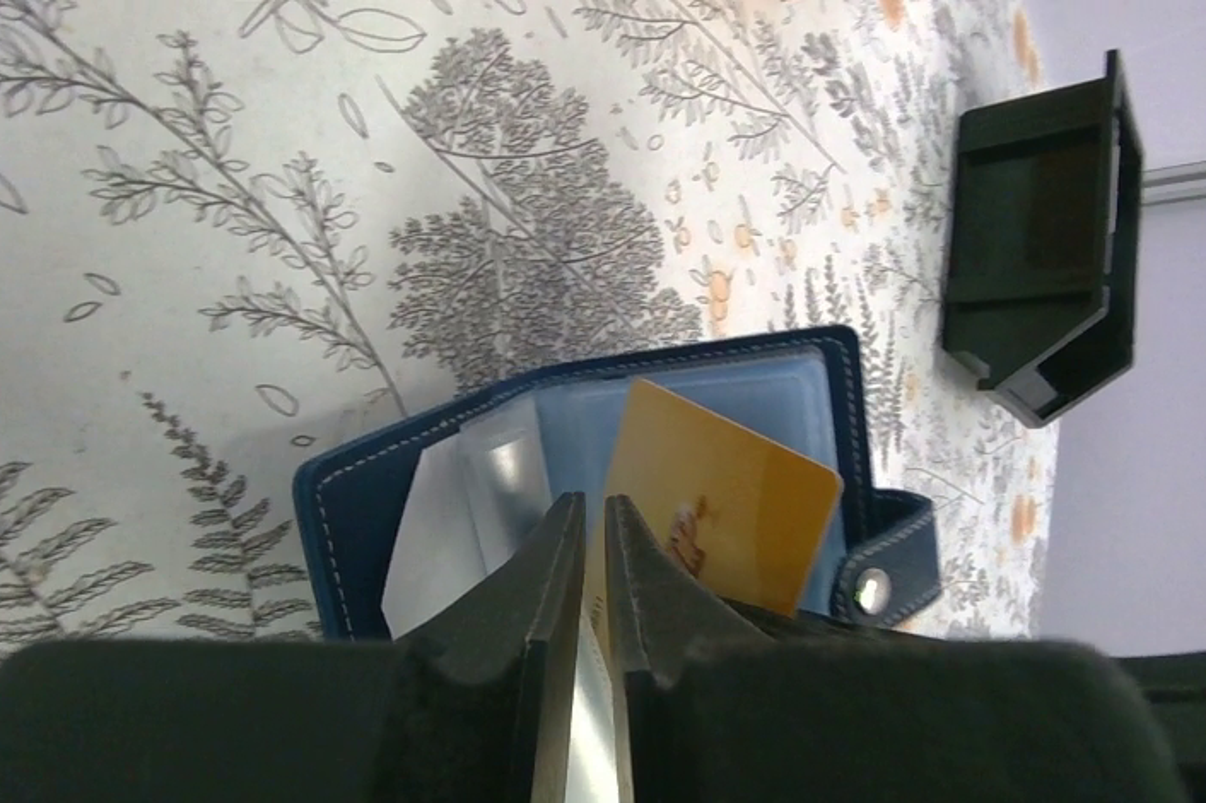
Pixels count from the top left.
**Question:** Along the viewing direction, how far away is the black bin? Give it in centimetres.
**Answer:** 37.8

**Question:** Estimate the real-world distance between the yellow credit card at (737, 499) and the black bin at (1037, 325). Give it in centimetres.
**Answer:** 31.3

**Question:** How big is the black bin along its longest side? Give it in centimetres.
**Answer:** 19.1

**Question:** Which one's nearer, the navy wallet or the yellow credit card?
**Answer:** yellow credit card

